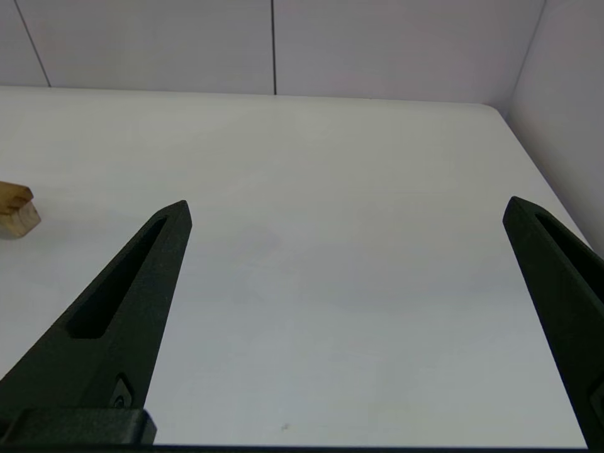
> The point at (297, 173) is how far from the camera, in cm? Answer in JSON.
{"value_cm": 47.4}
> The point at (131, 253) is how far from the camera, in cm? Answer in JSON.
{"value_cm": 9.8}
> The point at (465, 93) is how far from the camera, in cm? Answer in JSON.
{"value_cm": 63.3}
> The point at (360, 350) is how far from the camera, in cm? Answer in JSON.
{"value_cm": 28.8}
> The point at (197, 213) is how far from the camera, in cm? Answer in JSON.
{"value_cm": 41.4}
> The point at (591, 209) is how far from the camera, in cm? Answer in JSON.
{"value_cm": 42.8}
